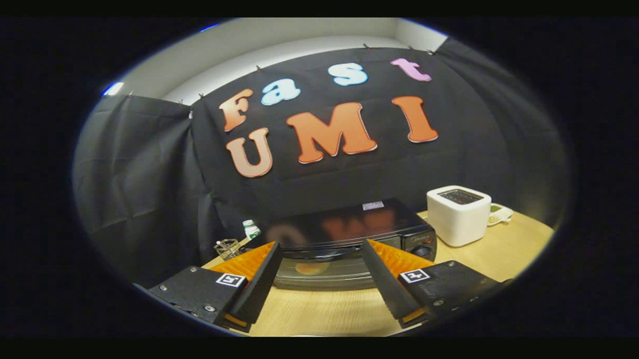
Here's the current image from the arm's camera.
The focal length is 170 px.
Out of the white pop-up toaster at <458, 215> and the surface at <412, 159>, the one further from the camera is the surface at <412, 159>.
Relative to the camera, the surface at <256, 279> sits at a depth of 79 mm.
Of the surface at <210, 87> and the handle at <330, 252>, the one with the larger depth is the surface at <210, 87>.
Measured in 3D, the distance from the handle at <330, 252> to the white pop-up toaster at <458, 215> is 321 mm.
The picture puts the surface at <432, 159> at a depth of 612 mm.
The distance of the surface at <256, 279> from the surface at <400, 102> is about 792 mm.
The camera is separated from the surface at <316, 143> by 698 mm.
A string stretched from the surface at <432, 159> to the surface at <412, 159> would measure 101 mm.
